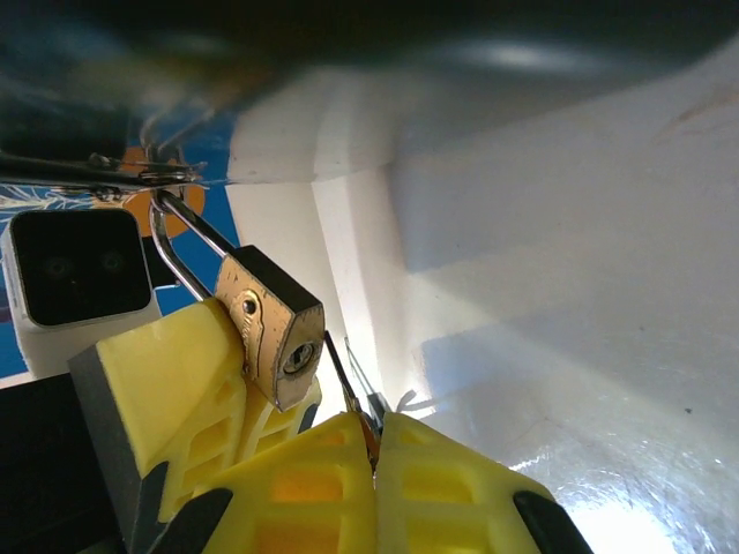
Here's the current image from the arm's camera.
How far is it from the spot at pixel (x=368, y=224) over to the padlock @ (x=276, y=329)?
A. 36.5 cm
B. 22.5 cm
B
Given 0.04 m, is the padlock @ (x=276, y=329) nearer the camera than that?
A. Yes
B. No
B
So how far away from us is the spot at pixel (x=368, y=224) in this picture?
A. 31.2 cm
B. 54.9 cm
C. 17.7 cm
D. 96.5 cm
A
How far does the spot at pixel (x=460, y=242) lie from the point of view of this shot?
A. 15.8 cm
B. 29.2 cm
A
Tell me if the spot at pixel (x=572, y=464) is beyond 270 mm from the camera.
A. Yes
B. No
B
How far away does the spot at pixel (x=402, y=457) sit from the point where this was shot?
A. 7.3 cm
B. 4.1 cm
A
